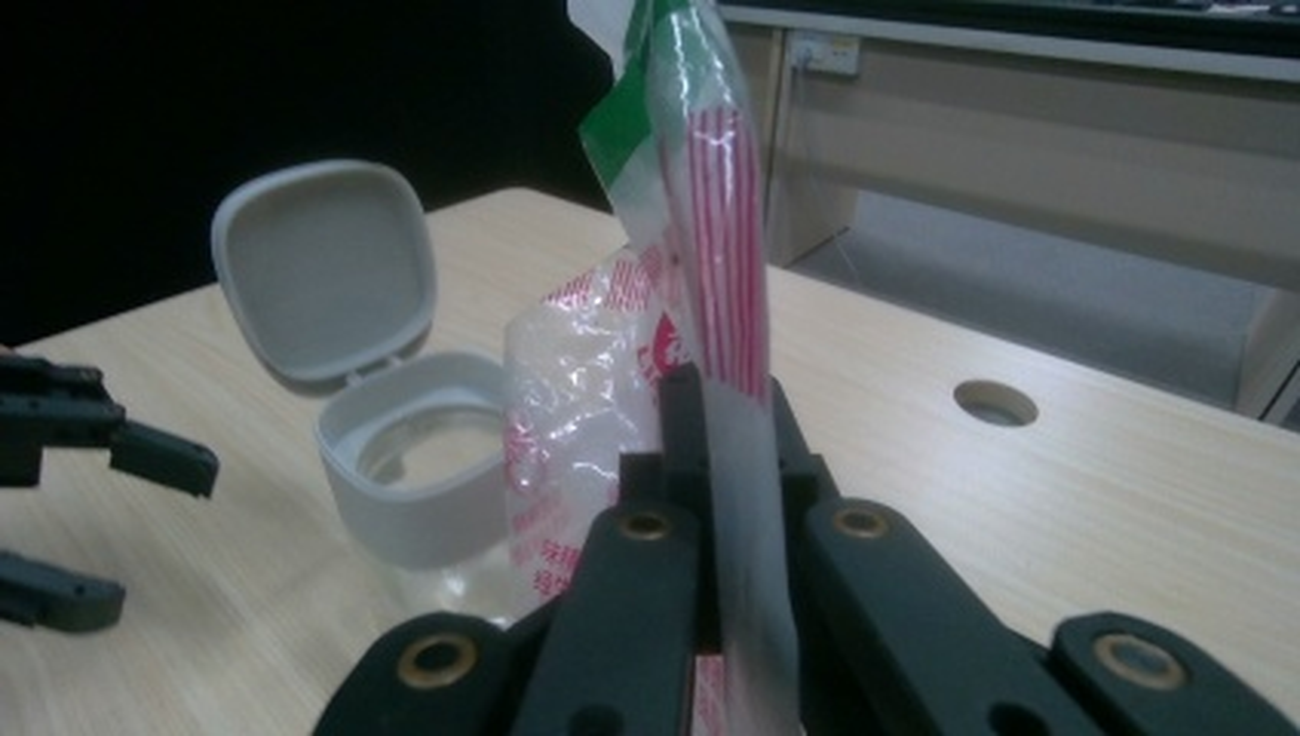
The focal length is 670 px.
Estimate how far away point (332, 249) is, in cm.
24.1
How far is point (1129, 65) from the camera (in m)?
1.26
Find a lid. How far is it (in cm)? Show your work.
Position in the image: (323, 259)
Edges: (295, 169), (361, 367)
Size in the image = √((361 - 295)² + (367 - 169)²) = 209 px
Actual size ≈ 7.7 cm
Depth = focal length · actual size / size in the image = 670 · 7.7 / 209 = 24.7 cm
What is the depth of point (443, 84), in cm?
101.4
